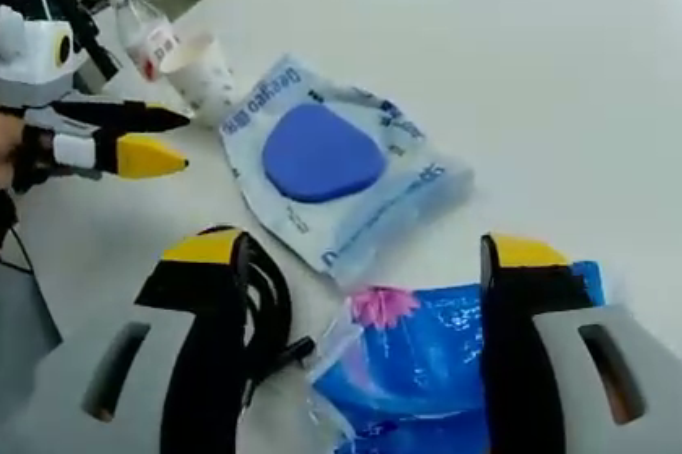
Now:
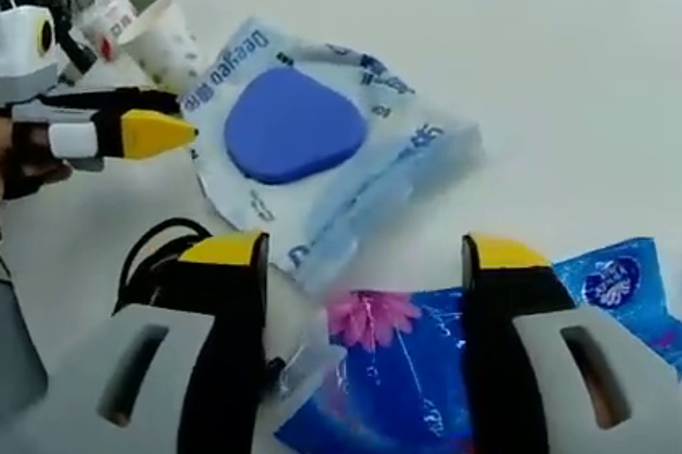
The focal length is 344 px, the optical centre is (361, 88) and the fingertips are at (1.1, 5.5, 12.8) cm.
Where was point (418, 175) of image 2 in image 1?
[423, 203]
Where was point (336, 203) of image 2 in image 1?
[360, 221]
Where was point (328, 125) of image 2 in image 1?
[352, 157]
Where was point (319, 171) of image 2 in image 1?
[345, 194]
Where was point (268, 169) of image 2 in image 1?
[302, 190]
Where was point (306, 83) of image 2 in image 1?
[333, 119]
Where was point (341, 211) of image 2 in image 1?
[364, 227]
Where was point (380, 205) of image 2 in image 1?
[394, 224]
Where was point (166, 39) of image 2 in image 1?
[206, 72]
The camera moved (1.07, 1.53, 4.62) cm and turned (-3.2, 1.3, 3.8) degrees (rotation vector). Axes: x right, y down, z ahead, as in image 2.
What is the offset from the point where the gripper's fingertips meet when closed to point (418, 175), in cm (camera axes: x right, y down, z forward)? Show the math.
Same point in image 1: (423, 203)
Lens distortion: small
Corrected for the turn = (423, 203) rotated by (3.2, -1.3, -3.8) degrees = (421, 178)
Disparity in x = 421 - 418 = 3 px, too small to triangulate
Depth: about 14.4 cm
Right of the camera: about 2.5 cm
Down from the camera: about 3.8 cm
From the fingertips = (right, down, depth) - fingertips = (2.5, 3.8, 14.4) - (1.1, 5.5, 12.8) = (1.4, -1.7, 1.6) cm
Between the fingers? no
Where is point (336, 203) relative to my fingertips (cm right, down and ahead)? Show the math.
Same point in image 1: (360, 221)
Lens distortion: small
Corrected for the turn = (360, 221) rotated by (3.2, -1.3, -3.8) degrees = (360, 199)
Disparity in x = 360 - 336 = 24 px
Pixels from centre = 360 - 361 = -1 px
Depth = (focal length * move right - pixels from centre * move ahead) / disparity = (344 * 1.07 - (-1) * 4.62) / 24 = (368.08 - (-4.62)) / 24 = 372.7 / 24 = 15.5 cm
Right of the camera: about -1.1 cm
Down from the camera: about 5.4 cm
From the fingertips = (right, down, depth) - fingertips = (-1.1, 5.4, 15.5) - (1.1, 5.5, 12.8) = (-2.2, -0.1, 2.7) cm
Between the fingers? no
